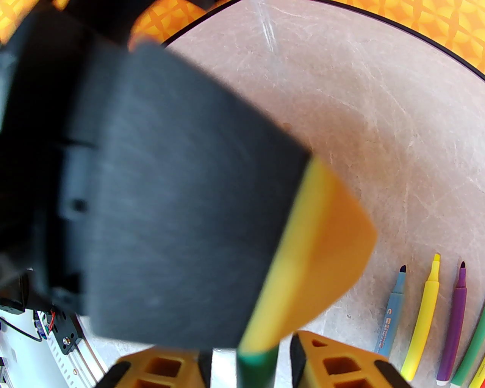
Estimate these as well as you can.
Q: If you pull the yellow pen seen at x=432, y=286 toward the centre of the photo, on which side of it are you, right or left?
(A) right
(B) left
A: (B)
Q: If the camera turned toward the blue pen seen at x=396, y=299 and badly overshot, from which edge of the view would the blue pen seen at x=396, y=299 leave, right or left?
(A) left
(B) right
A: (A)
